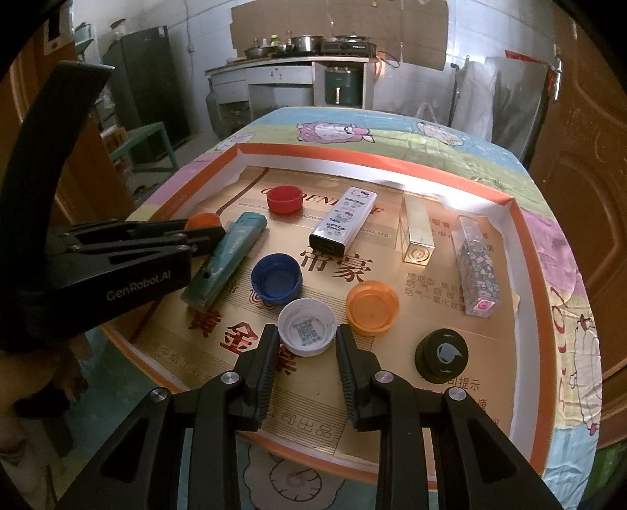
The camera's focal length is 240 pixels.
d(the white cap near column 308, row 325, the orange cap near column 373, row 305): 4 cm
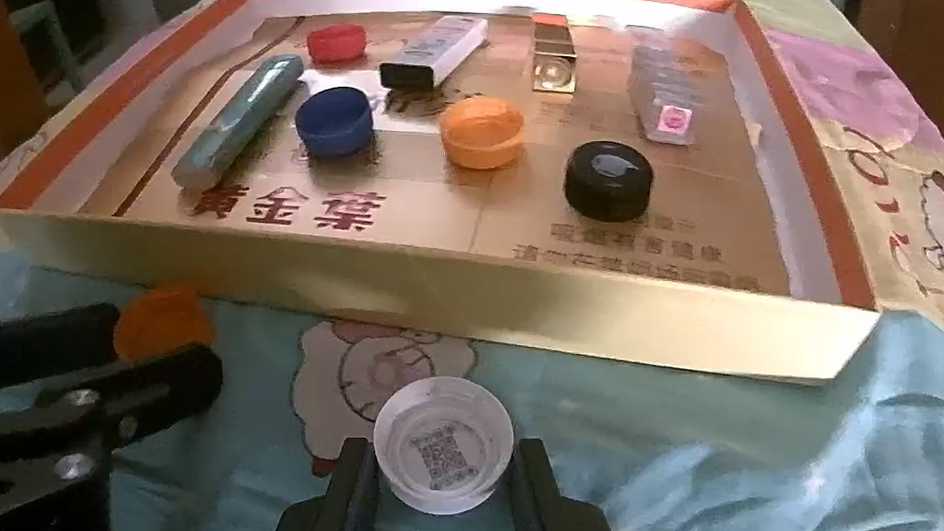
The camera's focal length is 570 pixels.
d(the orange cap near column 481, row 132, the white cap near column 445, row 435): 11 cm
